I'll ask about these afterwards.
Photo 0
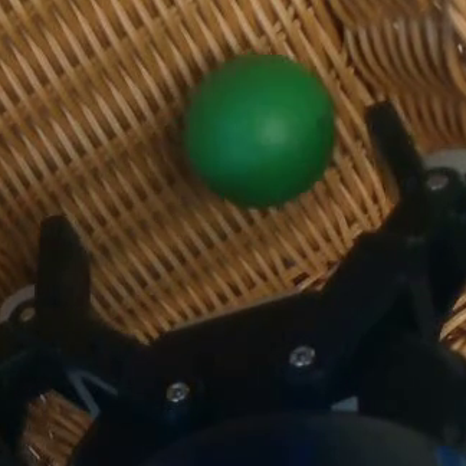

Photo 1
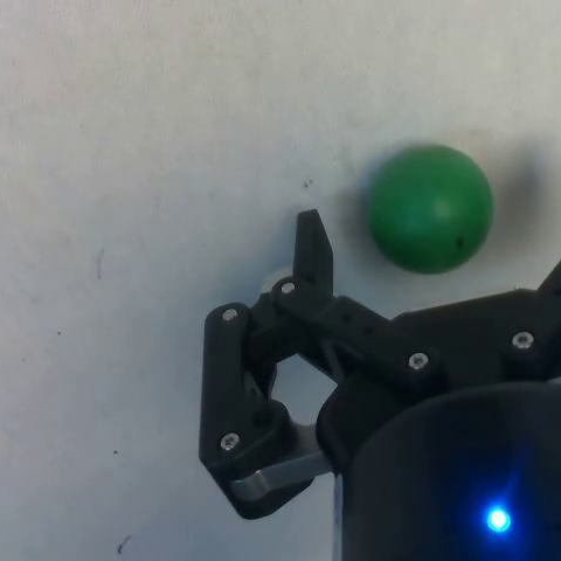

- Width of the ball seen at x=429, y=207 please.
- roughly 4.2 centimeters
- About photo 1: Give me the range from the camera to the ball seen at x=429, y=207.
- roughly 22.4 centimeters
